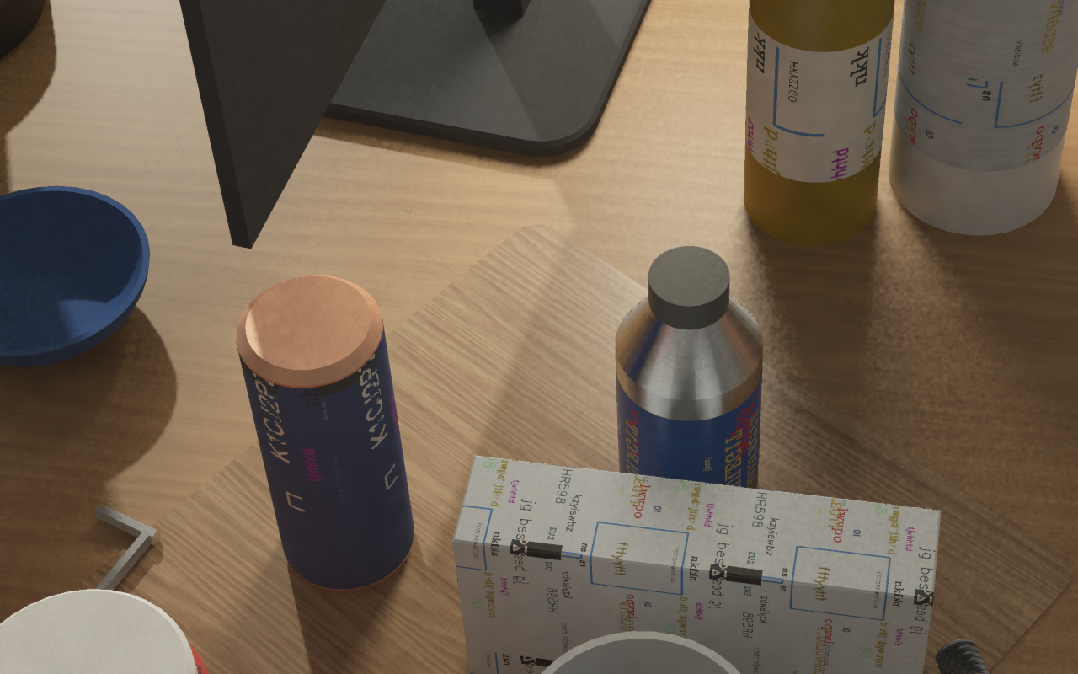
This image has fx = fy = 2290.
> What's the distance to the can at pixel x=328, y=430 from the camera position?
Around 82.4 centimetres.
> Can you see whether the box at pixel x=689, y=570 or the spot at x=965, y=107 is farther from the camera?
The spot at x=965, y=107 lies farther out.
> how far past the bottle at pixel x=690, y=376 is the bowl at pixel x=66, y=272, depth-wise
Approximately 17.5 centimetres.
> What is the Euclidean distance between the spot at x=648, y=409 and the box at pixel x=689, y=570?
About 8.7 centimetres, straight-line.
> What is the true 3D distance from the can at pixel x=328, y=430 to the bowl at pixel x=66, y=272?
Around 24.7 centimetres.
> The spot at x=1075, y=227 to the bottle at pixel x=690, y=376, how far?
Estimated: 25.6 centimetres.
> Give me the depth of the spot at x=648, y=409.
It's roughly 86.2 centimetres from the lens.
